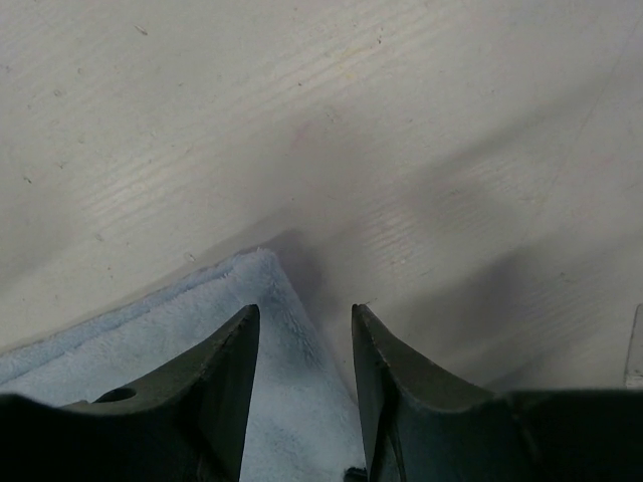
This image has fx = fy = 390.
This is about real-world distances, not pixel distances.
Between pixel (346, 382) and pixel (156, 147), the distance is 5.6 inches.
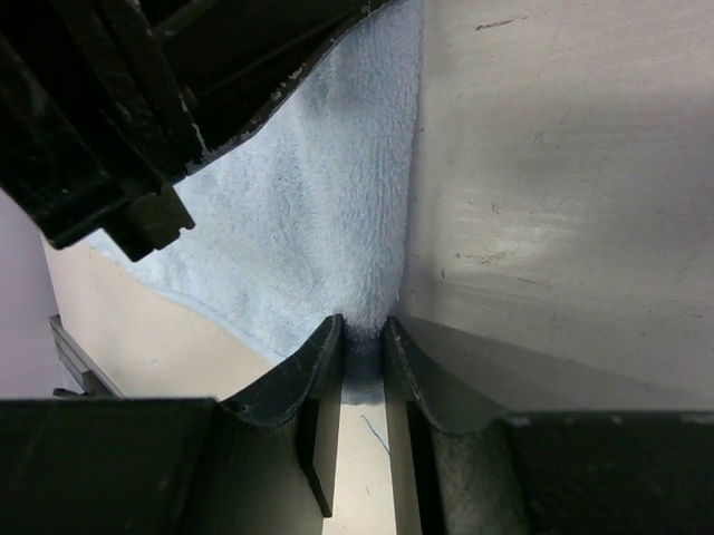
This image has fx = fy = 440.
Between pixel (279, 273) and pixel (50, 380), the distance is 28.1 inches.
